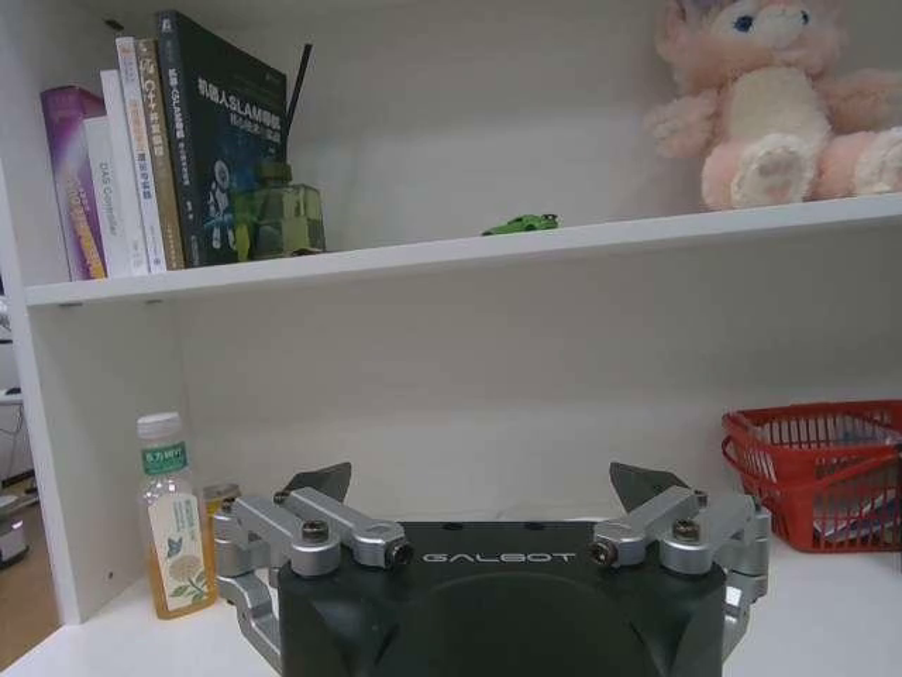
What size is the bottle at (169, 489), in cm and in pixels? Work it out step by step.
True size ≈ 20.3 cm
Endpoints: (159, 415), (187, 612)
Apparent size = √((187 − 159)² + (612 − 415)²) = 199 px
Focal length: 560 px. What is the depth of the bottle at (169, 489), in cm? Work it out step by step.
Distance = focal length × true size ÷ apparent size = 560 × 20.3 ÷ 199 = 57.1 cm
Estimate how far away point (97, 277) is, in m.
0.587
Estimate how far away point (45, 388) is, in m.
0.547
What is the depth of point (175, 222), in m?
0.563
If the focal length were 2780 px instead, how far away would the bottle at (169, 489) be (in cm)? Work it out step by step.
Distance = focal length × true size ÷ apparent size = 2780 × 20.3 ÷ 199 = 283.6 cm
